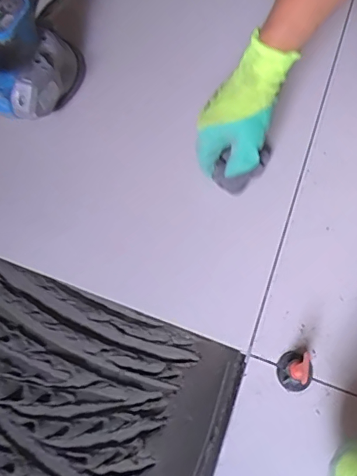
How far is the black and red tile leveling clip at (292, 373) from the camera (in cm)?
41.8
